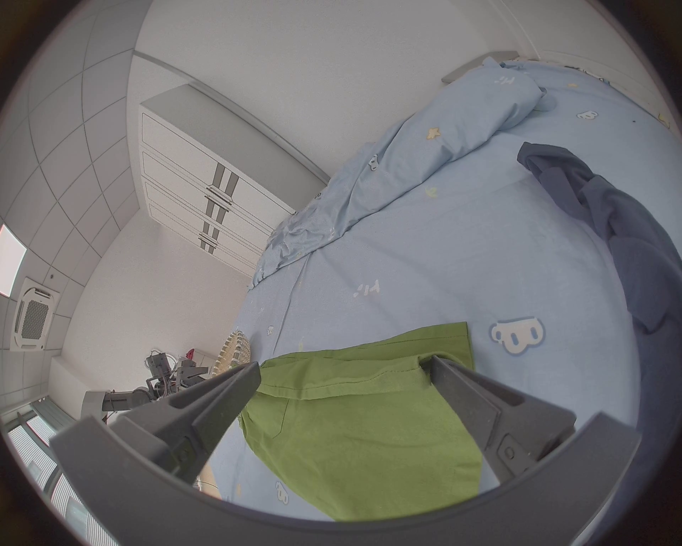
Which of these is closer to the viewer: the surface at (x=365, y=417) or the surface at (x=370, y=116)? It looks like the surface at (x=365, y=417) is nearer.
What distance is the surface at (x=231, y=378) from the camera at? Around 6.6 centimetres.
Does the camera see the surface at (x=375, y=438) from a shorter distance than the surface at (x=347, y=263)? Write 1 for yes and 0 for no. 1
What's farther from the viewpoint: the surface at (x=412, y=338) or the surface at (x=261, y=110)? My answer is the surface at (x=261, y=110).
